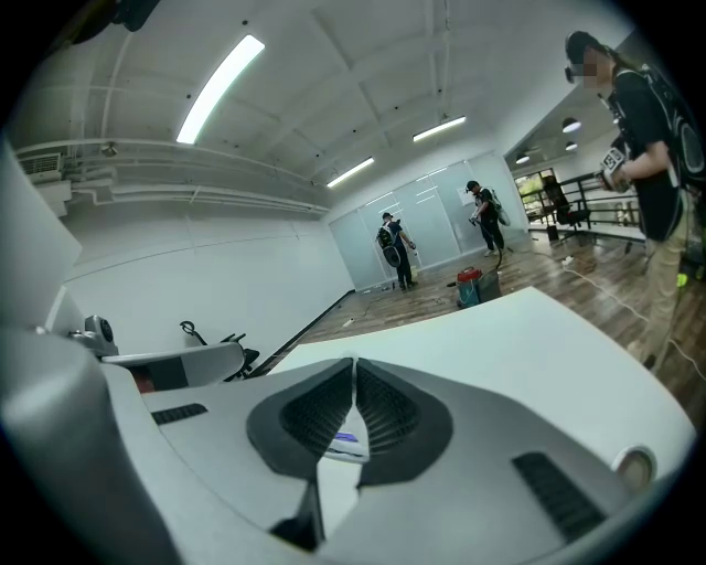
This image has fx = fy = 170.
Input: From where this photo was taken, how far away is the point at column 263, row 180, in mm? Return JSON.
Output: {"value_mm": 3045}
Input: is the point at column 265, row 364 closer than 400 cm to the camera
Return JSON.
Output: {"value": true}
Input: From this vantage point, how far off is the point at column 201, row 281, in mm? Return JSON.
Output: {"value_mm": 1874}
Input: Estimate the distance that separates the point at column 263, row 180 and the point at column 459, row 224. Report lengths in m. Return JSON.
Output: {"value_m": 4.682}
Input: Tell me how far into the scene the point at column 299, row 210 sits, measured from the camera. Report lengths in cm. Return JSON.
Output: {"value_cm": 387.7}
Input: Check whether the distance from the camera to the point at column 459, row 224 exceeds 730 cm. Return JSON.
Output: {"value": false}
